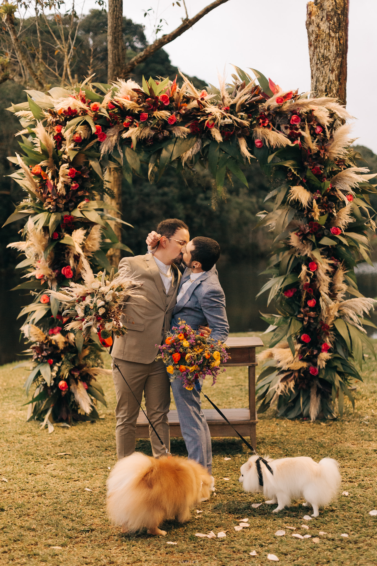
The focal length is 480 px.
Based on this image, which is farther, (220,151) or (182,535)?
(220,151)

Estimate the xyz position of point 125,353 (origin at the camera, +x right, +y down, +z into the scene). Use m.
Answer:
(-0.41, 0.46, 3.09)

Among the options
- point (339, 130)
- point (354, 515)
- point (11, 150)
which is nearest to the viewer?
point (354, 515)

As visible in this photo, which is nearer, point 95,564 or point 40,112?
point 95,564

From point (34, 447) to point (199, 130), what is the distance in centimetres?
330

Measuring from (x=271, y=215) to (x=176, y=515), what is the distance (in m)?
2.85

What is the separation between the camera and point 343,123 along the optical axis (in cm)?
465

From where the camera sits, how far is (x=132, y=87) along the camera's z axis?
4.45 metres

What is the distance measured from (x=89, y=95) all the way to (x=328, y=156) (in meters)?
2.36

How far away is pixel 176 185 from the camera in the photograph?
2873 centimetres

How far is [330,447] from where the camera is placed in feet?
13.9

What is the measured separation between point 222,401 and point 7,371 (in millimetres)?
4044

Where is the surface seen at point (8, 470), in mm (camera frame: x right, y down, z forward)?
(-1470, 1530, 3910)

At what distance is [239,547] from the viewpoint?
8.76 feet

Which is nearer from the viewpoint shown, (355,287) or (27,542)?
(27,542)

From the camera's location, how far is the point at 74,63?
418 inches

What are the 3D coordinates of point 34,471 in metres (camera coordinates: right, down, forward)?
(-1.25, 1.54, 3.91)

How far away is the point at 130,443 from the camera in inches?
125

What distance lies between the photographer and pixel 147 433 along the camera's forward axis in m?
4.11

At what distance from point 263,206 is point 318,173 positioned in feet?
105

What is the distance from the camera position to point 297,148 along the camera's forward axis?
178 inches

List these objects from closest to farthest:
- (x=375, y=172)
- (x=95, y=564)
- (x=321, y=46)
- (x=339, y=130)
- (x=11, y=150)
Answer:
(x=95, y=564) → (x=339, y=130) → (x=321, y=46) → (x=375, y=172) → (x=11, y=150)

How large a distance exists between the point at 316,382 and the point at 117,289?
110 inches
